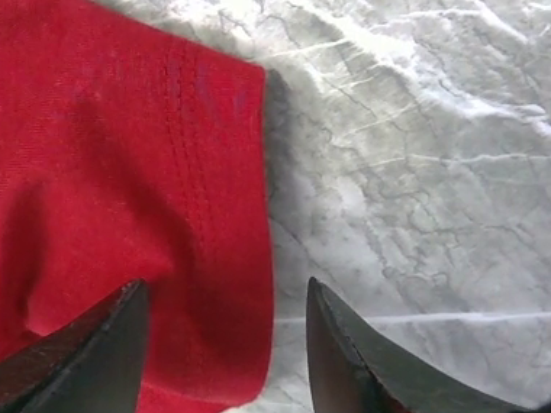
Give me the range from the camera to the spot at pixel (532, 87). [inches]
around 5.2in

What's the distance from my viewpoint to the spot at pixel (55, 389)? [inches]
around 3.1in

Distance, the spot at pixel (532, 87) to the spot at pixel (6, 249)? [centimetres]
around 14.8cm

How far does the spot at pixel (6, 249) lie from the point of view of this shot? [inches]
around 6.5in

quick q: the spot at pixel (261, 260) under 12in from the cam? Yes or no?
yes

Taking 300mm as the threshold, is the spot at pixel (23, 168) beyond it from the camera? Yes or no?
no

